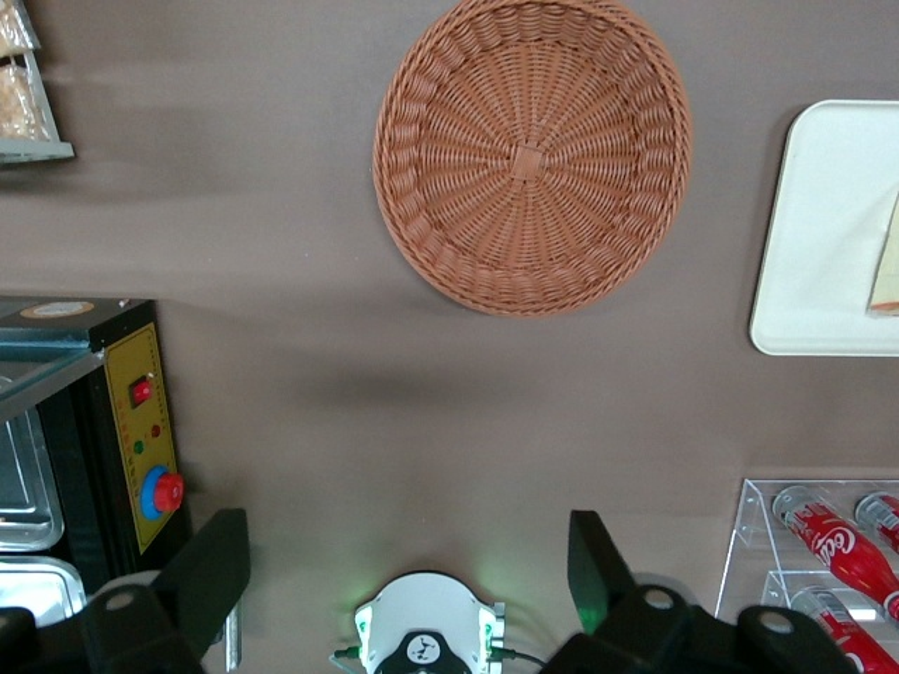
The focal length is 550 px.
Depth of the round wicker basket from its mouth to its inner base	1.8 inches
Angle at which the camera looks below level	72 degrees
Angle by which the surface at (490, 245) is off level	4 degrees
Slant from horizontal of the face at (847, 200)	0 degrees
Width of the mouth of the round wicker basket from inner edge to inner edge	10.9 inches
